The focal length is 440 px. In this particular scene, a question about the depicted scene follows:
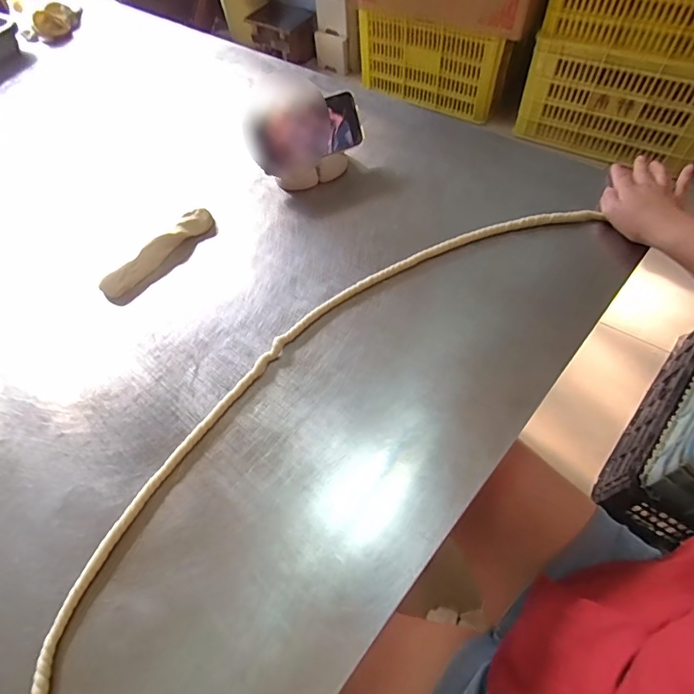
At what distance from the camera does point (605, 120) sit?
5.761 feet

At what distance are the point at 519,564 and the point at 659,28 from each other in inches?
76.47

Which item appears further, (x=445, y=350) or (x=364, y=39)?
(x=364, y=39)

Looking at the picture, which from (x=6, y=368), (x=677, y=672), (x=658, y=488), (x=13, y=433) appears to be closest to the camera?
(x=677, y=672)

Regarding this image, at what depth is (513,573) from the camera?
51.4cm

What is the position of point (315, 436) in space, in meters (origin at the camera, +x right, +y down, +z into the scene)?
(-0.033, 0.089, 0.431)

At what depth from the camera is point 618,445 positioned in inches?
43.68

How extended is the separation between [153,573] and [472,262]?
0.484m

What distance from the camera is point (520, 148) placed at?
71.5 centimetres

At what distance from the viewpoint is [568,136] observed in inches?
72.26

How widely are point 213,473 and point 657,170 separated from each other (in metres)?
0.711

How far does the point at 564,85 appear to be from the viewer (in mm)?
1724

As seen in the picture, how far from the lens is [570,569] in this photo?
0.479 m

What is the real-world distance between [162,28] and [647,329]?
154.9cm

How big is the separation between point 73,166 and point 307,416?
63.7 cm

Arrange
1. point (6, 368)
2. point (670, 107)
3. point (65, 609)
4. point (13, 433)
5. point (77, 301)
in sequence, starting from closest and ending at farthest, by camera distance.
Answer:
point (65, 609) < point (13, 433) < point (6, 368) < point (77, 301) < point (670, 107)

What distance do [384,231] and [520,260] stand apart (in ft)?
0.580

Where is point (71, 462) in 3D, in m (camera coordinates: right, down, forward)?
(-0.280, 0.117, 0.423)

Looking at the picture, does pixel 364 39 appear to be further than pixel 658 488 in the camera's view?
Yes

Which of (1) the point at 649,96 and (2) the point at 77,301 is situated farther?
(1) the point at 649,96

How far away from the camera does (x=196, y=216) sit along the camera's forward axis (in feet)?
1.948

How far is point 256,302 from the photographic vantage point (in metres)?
0.533

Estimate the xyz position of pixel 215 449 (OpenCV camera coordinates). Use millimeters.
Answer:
(-133, 103, 429)
